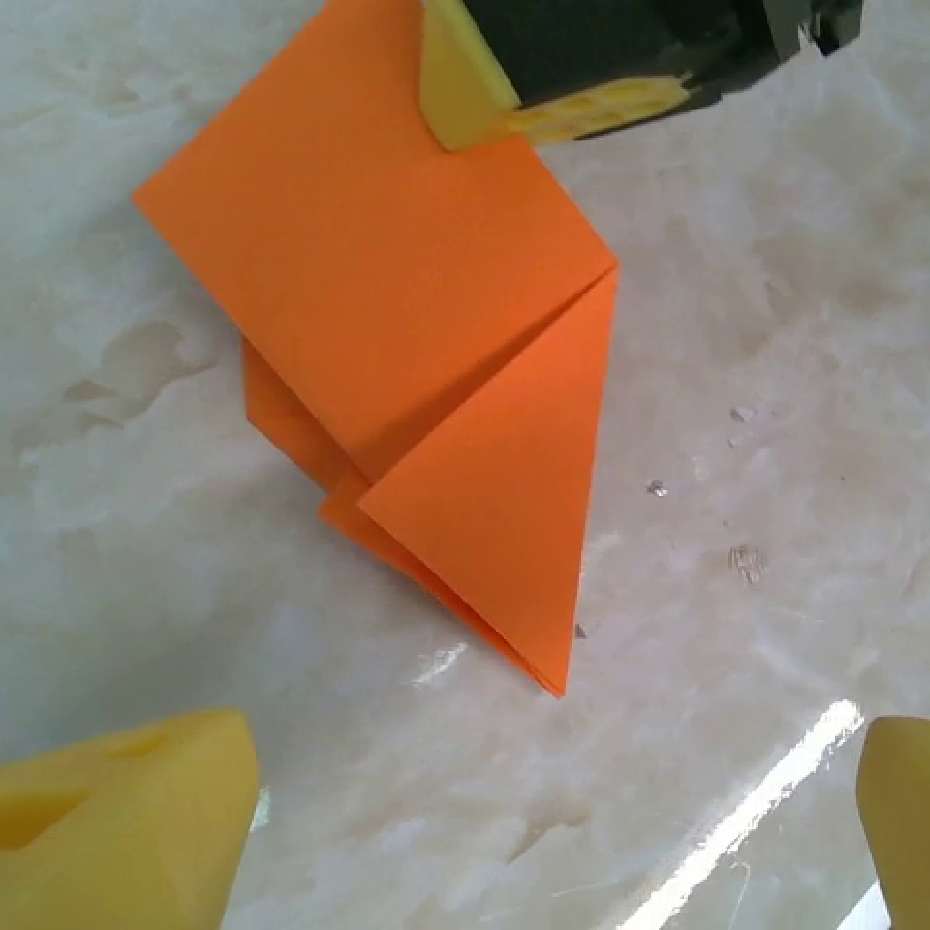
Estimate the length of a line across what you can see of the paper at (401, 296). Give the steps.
Physical size: about 14.4 cm
Opposite edges: (244, 89), (584, 536)
Size in the image = sqrt((584 - 244)^2 + (536 - 89)^2) = 562 px
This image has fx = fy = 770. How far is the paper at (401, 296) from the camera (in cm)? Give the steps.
Depth = focal length * physical size / size in the image = 770 * 14.4 / 562 = 19.7 cm
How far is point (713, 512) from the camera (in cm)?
27.3
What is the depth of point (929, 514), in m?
0.292
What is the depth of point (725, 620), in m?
0.261
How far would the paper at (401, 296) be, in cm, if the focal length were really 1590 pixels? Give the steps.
Depth = focal length * physical size / size in the image = 1590 * 14.4 / 562 = 40.7 cm
